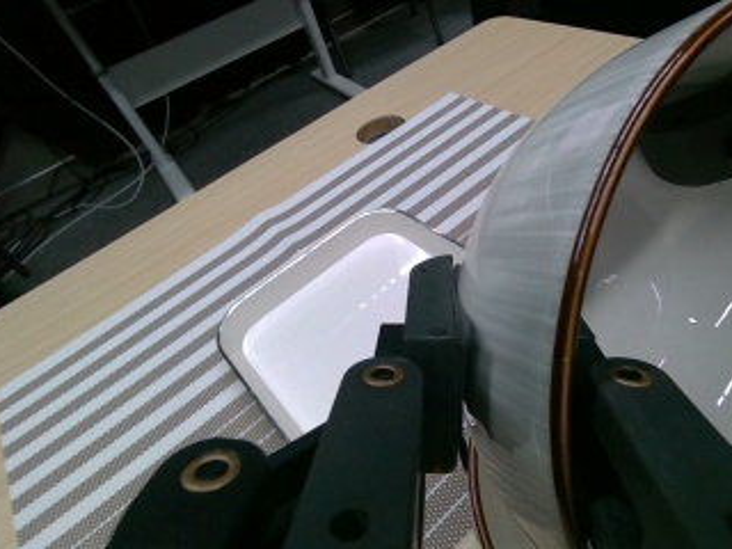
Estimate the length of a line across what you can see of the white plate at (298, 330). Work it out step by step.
Physical span ~ 15.5 cm
Edges: (253, 392), (402, 216)
Span in the image = sqrt((402 - 253)**2 + (392 - 216)**2) = 231 px
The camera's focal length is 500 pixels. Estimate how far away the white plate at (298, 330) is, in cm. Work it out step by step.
Depth = focal length * physical span / span in the image = 500 * 15.5 / 231 = 33.5 cm
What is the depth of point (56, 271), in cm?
156.5
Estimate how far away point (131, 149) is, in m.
1.877
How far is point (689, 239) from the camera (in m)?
0.153
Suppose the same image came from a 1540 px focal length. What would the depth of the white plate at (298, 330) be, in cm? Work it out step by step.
Depth = focal length * physical span / span in the image = 1540 * 15.5 / 231 = 103.3 cm
